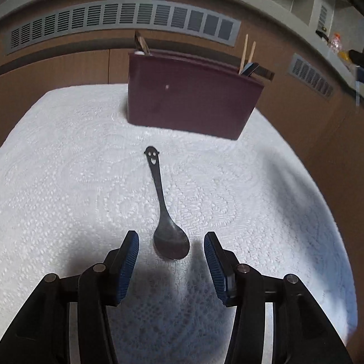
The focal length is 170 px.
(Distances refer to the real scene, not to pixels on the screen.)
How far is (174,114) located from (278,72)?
399 millimetres

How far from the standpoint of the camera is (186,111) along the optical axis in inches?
8.68

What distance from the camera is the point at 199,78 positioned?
0.184 meters

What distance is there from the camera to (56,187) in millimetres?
138

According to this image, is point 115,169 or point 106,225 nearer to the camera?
point 106,225

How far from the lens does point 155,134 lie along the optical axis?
0.223 m

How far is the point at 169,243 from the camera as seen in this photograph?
12.9cm

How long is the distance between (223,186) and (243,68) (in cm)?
20.3

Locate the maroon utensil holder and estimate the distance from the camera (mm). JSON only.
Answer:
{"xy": [192, 98], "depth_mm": 205}

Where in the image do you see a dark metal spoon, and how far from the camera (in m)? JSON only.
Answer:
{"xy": [171, 243], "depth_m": 0.130}

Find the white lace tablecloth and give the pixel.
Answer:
[57,196]

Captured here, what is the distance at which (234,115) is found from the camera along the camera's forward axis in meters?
0.228

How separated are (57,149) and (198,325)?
0.234 meters

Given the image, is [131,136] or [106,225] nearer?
[106,225]

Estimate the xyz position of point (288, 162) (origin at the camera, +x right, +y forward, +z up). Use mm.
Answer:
(195, 269, 37)

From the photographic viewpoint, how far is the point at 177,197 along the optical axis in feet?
0.538

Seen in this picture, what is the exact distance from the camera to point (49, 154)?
162mm

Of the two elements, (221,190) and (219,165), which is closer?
(221,190)

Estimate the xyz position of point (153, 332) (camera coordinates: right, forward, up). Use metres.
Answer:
(-0.018, 0.083, -0.102)
